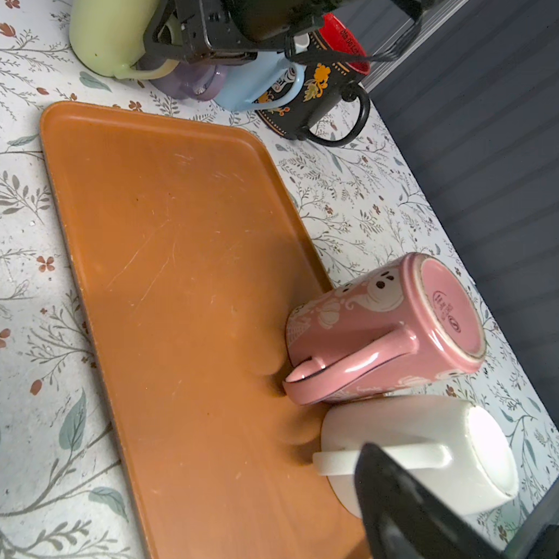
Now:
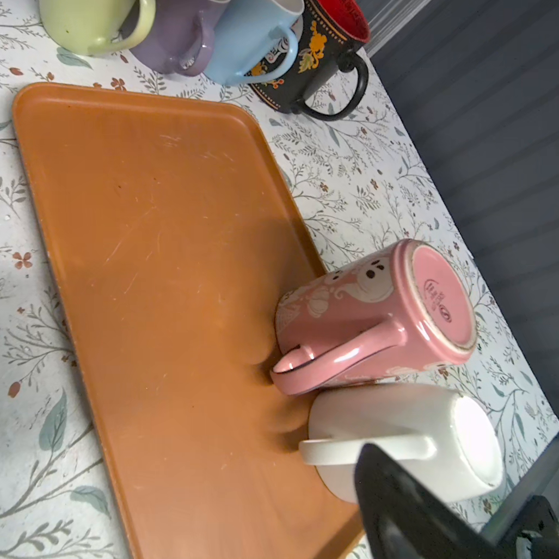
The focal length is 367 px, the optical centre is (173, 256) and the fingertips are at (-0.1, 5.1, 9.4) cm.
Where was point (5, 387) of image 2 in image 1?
[27, 385]
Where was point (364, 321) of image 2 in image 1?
[375, 330]
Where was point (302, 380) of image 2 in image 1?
[314, 389]
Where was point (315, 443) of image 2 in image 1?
[328, 455]
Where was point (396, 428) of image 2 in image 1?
[409, 437]
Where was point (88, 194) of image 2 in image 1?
[108, 204]
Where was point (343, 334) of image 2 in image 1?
[354, 343]
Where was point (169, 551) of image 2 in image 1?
[186, 558]
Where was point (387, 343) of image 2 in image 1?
[399, 351]
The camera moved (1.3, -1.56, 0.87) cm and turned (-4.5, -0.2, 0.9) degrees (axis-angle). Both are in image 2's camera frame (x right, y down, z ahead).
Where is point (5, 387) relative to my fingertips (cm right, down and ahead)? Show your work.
Same point in image 1: (27, 385)
Lens distortion: small
With the camera's turn undone = (27, 385) rotated by (4.5, 0.2, -0.9) degrees = (34, 355)
Disparity in y = 355 - 387 = -32 px
Pixels from centre = 355 - 256 = 99 px
Depth = (focal length * move down - pixels from centre * move ahead) / disparity = (367 * (-1.56) - 99 * 0.87) / (-32) = (-572.52 - 86.13) / (-32) = -658.65 / (-32) = 20.6 cm
Right of the camera: about -9.4 cm
Down from the camera: about 6.9 cm
Offset = (right, down, depth) - fingertips = (-9.4, 6.9, 20.6) - (-0.1, 5.1, 9.4) = (-9.3, 1.8, 11.2) cm
Would closing now pinch that exact spot? no
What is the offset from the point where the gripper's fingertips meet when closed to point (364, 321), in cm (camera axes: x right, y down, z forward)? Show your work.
Same point in image 1: (375, 330)
Lens distortion: small
With the camera's turn undone = (375, 330) rotated by (4.5, 0.2, -0.9) degrees = (375, 297)
Disparity in y = 297 - 321 = -24 px
Pixels from centre = 297 - 256 = 41 px
Depth = (focal length * move down - pixels from centre * move ahead) / disparity = (367 * (-1.56) - 41 * 0.87) / (-24) = (-572.52 - 35.67) / (-24) = -608.19 / (-24) = 25.3 cm
Right of the camera: about 13.1 cm
Down from the camera: about 4.2 cm
Offset = (right, down, depth) - fingertips = (13.1, 4.2, 25.3) - (-0.1, 5.1, 9.4) = (13.2, -0.9, 15.9) cm
Would closing now pinch that exact spot? no
